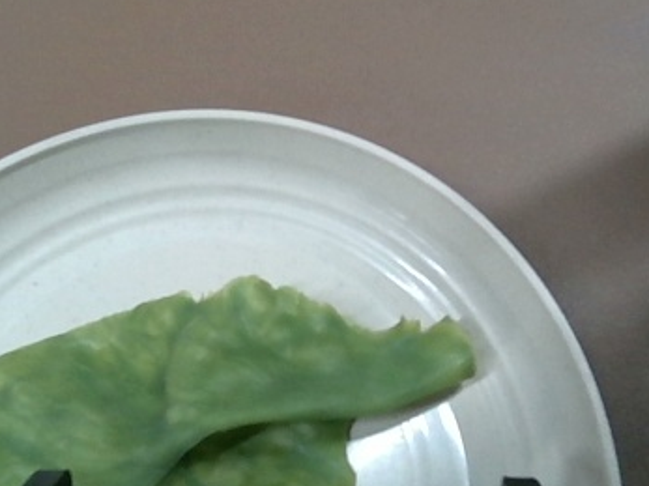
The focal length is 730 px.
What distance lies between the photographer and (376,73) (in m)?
0.247

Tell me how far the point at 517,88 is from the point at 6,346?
0.584 feet

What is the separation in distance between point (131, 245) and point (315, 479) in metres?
0.083

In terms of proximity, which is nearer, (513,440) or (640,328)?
(513,440)

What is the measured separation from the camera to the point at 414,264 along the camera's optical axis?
7.99 inches

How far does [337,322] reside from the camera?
19.2 cm

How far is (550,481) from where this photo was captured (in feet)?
0.583

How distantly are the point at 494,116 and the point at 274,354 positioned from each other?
4.44 inches

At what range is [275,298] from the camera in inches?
7.55

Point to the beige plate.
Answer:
[197, 184]

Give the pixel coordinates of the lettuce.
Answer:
(178, 475)

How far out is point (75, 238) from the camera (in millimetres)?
206

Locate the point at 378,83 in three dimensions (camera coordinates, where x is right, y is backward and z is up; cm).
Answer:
(1.8, -24.5, 5.4)

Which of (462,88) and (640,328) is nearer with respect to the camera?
(640,328)

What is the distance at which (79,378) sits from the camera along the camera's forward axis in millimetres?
187

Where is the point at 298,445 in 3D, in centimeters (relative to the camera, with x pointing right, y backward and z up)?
(-0.7, -18.3, -5.1)

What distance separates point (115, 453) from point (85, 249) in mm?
59

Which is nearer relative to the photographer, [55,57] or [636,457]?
[636,457]

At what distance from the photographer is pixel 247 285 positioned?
191 mm
